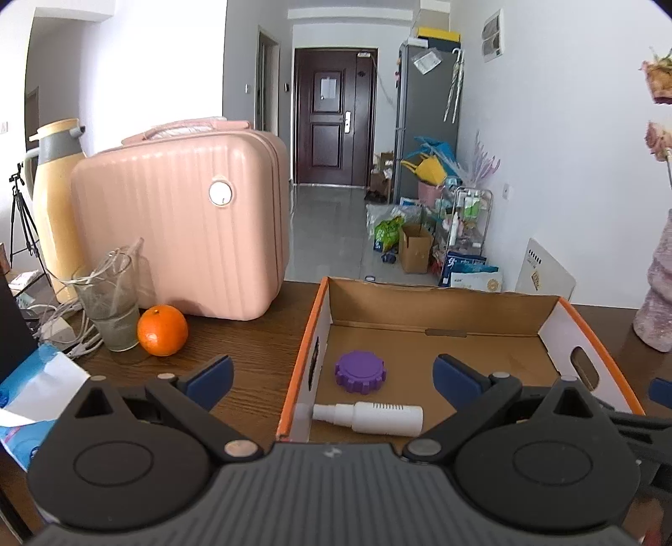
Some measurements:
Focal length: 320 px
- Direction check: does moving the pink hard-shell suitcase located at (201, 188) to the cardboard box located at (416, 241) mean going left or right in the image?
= right
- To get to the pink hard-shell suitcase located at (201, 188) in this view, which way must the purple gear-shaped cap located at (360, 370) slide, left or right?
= left
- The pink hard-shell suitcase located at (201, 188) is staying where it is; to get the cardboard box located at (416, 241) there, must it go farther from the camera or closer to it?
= closer
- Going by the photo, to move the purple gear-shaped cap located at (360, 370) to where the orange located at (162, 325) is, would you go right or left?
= left
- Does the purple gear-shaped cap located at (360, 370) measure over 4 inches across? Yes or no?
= No.
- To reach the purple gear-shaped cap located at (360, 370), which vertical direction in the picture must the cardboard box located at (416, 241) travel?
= down
